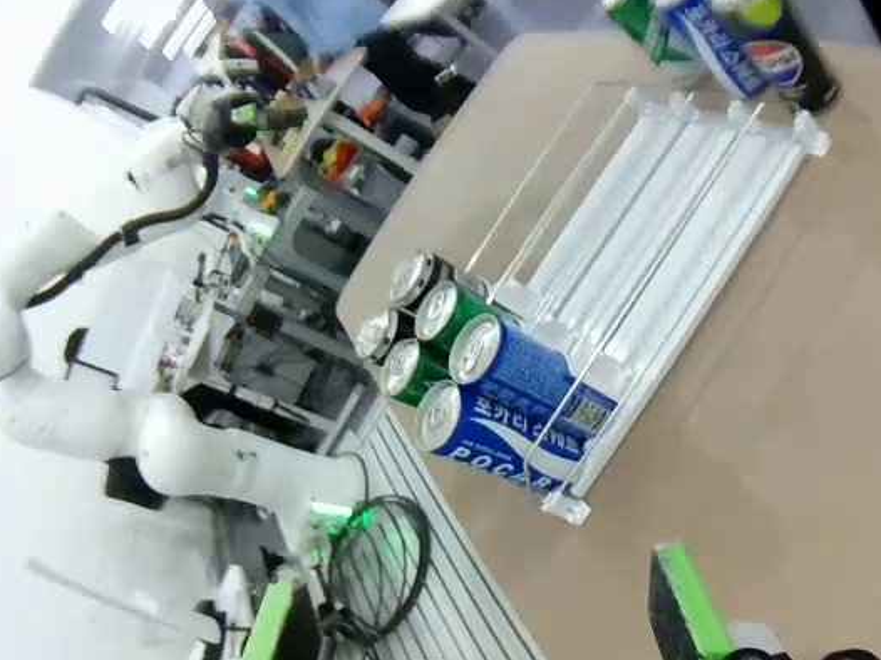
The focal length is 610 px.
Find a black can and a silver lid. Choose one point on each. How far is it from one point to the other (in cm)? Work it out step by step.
Black can: pixel (783, 51), depth ≈ 38.9 cm
Silver lid: pixel (441, 407), depth ≈ 42.5 cm
Difference in the image plane ≈ 37.9 cm
Depth difference = 42.5 - 38.9 = 3.6 cm
Distance = √(difference in the image plane² + depth difference²) = √(37.9² + 3.6²) = 38.1 cm
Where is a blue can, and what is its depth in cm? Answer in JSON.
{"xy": [731, 61], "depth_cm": 46.6}
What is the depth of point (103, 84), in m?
3.654
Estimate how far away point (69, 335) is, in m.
2.528
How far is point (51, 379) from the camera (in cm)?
69.6
